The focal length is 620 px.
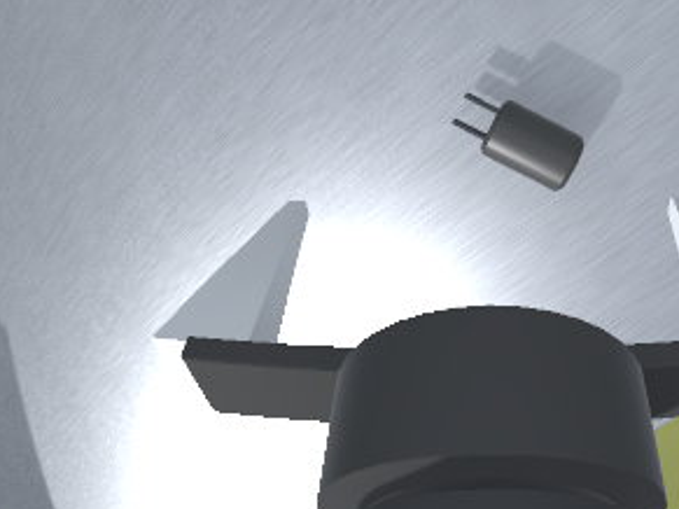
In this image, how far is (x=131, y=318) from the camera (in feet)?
1.332

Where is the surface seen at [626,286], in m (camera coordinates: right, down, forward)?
(0.135, 0.018, 0.275)

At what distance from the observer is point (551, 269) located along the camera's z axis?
0.937 feet

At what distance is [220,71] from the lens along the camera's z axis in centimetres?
31.0

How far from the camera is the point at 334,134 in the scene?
299 millimetres

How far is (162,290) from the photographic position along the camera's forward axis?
384 mm

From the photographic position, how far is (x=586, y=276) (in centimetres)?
28.1

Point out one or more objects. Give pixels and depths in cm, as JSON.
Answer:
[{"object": "charger", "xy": [528, 143], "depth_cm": 23.9}]

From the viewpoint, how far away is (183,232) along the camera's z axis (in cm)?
35.9

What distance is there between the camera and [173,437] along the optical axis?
1.447 feet

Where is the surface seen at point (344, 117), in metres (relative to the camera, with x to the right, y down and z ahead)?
(0.002, -0.065, 0.294)
